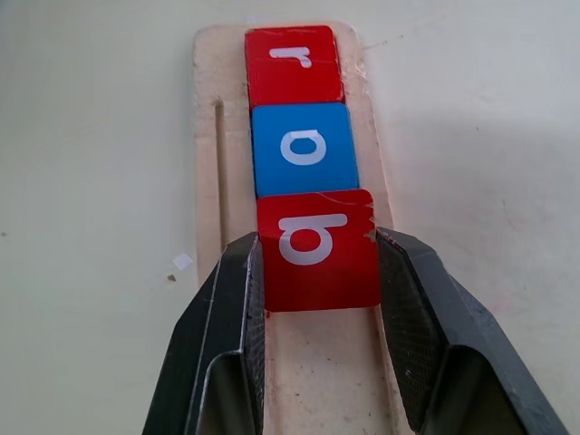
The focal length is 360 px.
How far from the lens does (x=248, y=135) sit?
4.41 inches

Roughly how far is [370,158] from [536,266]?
0.188 feet

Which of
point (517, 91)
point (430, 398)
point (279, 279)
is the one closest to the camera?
point (430, 398)

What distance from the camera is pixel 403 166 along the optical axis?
4.38 inches

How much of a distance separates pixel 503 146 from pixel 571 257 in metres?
0.039

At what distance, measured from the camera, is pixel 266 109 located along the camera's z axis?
0.110 meters

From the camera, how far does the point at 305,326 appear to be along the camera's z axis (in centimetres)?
9.7

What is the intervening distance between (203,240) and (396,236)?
0.053 m

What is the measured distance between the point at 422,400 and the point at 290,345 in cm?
3.8

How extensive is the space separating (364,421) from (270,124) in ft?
0.279

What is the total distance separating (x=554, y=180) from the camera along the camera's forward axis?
11.0 cm

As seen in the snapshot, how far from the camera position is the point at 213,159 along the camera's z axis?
0.109 meters

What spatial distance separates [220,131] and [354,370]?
80mm

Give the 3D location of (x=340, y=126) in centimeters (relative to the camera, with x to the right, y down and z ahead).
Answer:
(1.7, -2.8, 10.9)

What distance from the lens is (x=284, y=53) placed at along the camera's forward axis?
0.116m

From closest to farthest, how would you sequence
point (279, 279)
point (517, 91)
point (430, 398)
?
point (430, 398), point (279, 279), point (517, 91)

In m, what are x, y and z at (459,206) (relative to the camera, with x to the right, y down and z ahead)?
(0.053, -0.003, 0.108)

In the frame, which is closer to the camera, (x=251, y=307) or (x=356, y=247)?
(x=251, y=307)

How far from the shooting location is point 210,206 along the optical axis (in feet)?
0.346

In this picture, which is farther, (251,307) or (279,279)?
(279,279)

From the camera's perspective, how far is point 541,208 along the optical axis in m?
0.107

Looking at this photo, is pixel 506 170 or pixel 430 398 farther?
pixel 506 170

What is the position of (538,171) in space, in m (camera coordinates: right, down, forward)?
(0.080, -0.014, 0.111)
